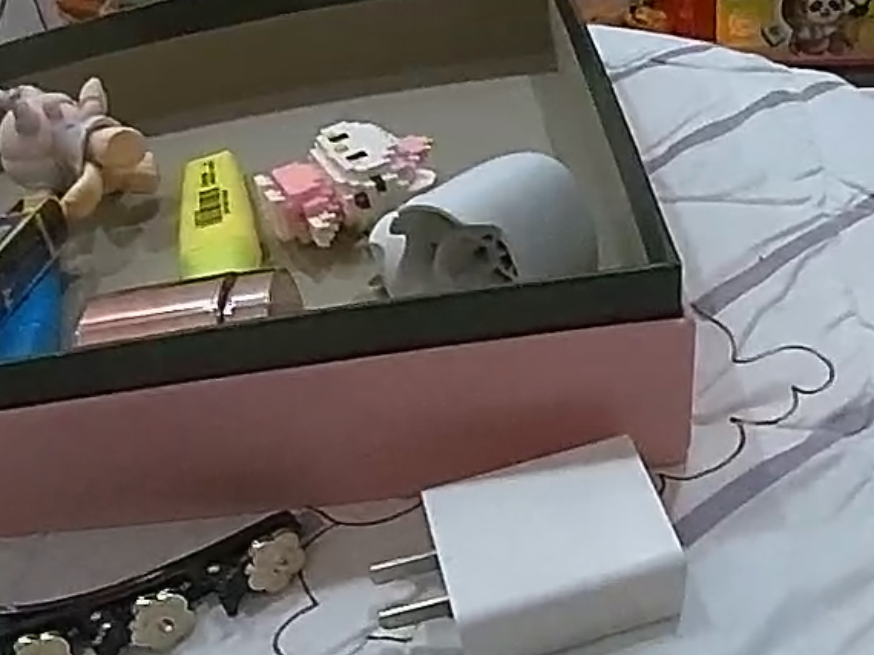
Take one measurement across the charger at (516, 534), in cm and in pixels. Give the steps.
True span ≈ 4.1 cm
Endpoints: (499, 471), (549, 652)
Span in the image = √((549 - 499)² + (652 - 471)²) = 188 px
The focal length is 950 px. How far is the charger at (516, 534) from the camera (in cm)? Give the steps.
Distance = focal length · true span / span in the image = 950 · 4.1 / 188 = 20.7 cm
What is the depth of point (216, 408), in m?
0.214
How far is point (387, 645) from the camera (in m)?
0.209
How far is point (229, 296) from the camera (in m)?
0.228
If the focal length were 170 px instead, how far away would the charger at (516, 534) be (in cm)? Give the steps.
Distance = focal length · true span / span in the image = 170 · 4.1 / 188 = 3.7 cm
